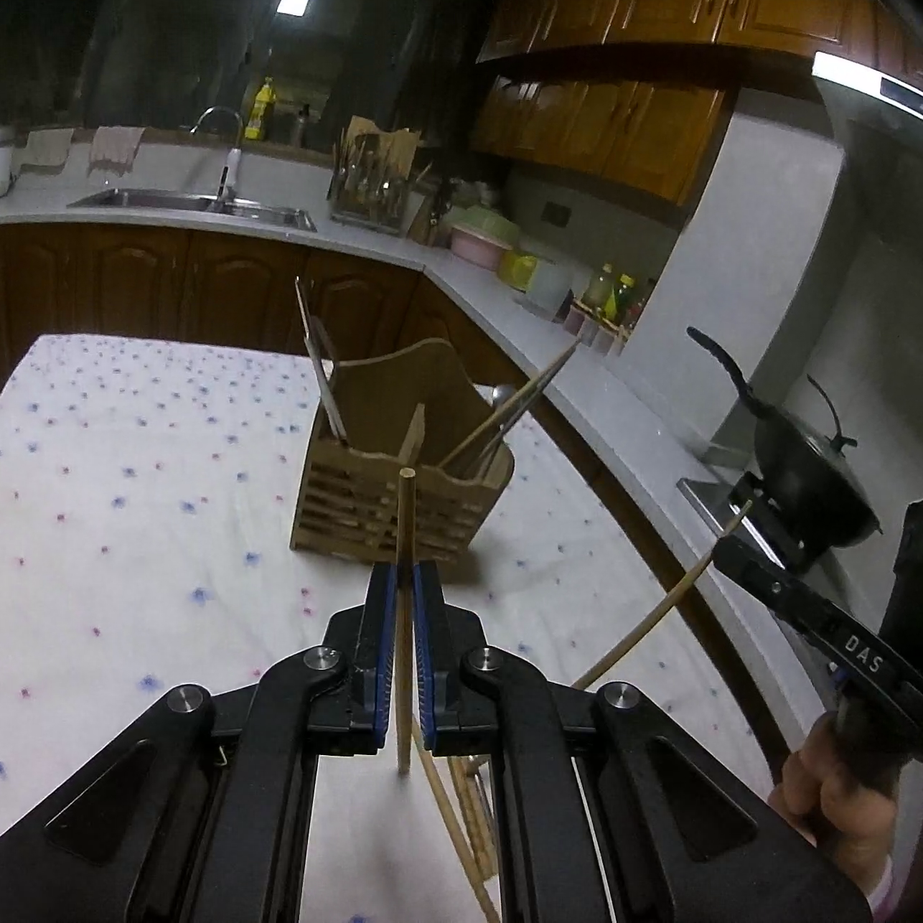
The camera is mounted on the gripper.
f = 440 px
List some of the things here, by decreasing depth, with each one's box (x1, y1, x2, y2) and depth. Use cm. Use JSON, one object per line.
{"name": "stainless steel sink", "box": [70, 188, 316, 232], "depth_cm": 129.0}
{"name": "yellow dish soap bottle", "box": [245, 77, 276, 140], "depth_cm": 121.0}
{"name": "glass jar", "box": [563, 302, 588, 336], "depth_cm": 112.7}
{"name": "glass jar", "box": [577, 316, 600, 347], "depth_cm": 109.2}
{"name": "glass jar", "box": [591, 319, 619, 356], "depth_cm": 104.0}
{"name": "gas stove", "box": [678, 473, 846, 708], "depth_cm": 57.3}
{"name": "wooden utensil holder", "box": [290, 339, 514, 563], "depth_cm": 32.6}

